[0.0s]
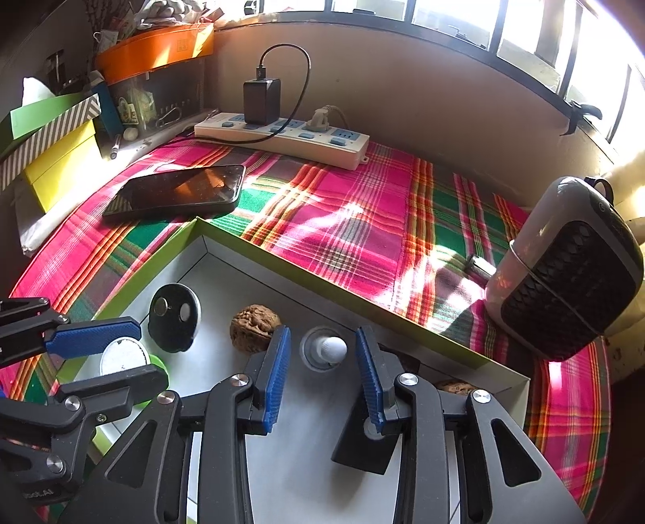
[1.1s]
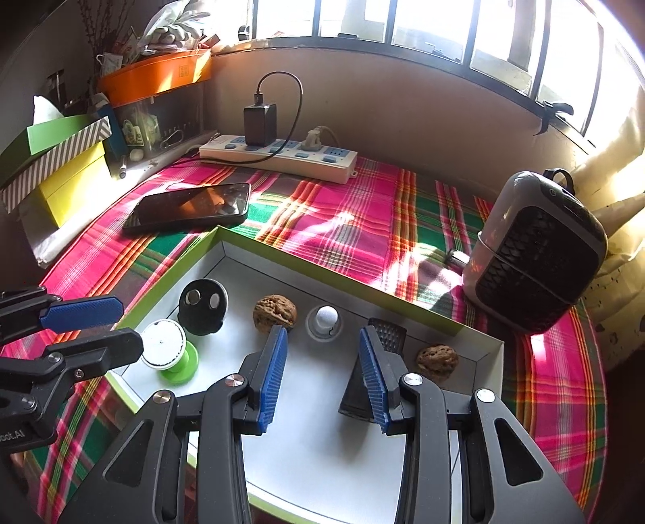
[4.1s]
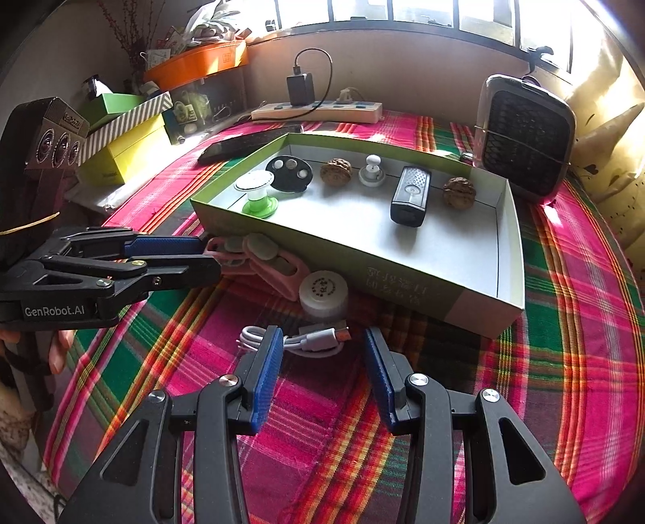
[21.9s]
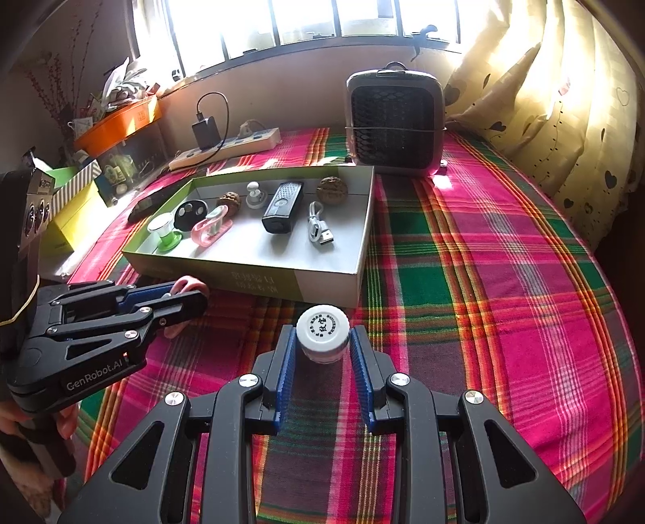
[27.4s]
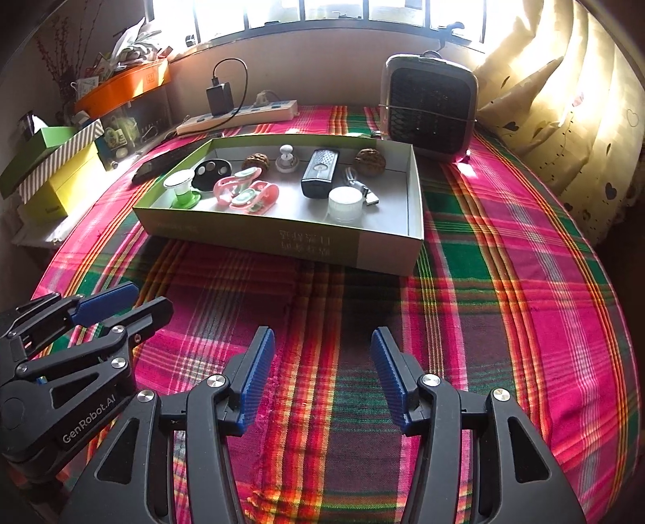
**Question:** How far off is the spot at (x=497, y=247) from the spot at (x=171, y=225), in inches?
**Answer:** About 10.9 inches

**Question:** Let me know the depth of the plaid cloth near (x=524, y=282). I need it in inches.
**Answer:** About 5.9 inches

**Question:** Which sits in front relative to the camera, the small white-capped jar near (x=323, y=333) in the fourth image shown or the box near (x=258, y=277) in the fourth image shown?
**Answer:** The small white-capped jar

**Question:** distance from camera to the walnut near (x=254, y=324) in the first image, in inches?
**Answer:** About 4.8 inches

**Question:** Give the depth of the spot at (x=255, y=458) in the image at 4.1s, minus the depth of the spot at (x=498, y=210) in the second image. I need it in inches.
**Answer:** -2.3 inches

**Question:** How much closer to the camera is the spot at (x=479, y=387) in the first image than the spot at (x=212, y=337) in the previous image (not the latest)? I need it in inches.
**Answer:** 1.6 inches

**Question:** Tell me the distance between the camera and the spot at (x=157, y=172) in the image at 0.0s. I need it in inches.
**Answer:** About 9.9 inches

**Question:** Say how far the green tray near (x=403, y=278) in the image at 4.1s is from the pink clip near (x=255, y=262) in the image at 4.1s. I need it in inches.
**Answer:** About 3.4 inches

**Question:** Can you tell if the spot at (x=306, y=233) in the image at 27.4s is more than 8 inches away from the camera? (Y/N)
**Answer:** N

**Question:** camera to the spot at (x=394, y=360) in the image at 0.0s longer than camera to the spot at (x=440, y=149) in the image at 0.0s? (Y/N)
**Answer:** N

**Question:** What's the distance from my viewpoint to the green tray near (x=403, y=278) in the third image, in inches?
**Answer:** About 4.8 inches

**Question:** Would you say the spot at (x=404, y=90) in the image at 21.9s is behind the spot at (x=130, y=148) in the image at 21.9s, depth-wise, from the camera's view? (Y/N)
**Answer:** N

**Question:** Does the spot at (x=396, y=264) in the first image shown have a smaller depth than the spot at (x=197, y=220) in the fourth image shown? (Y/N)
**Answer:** Y

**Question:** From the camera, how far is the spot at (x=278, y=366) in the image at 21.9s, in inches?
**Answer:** About 3.4 inches

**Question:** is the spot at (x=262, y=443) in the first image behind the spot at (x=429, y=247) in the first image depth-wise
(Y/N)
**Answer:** N

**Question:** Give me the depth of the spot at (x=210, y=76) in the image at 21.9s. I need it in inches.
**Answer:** About 17.4 inches

